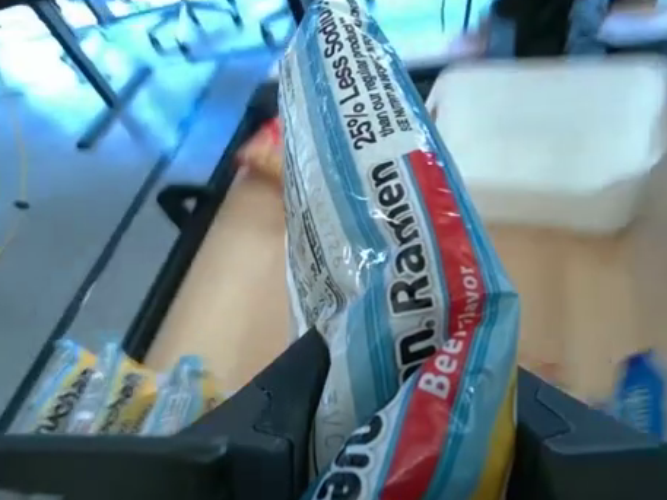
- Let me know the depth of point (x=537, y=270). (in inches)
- 15.7 inches
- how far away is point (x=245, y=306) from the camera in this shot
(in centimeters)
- 46.9 centimeters
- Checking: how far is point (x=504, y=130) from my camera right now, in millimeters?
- 499 millimeters
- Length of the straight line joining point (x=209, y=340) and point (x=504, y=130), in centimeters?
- 37.1 centimeters
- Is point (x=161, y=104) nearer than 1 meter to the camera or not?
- No
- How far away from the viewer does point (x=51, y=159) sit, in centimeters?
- 219.0 centimeters
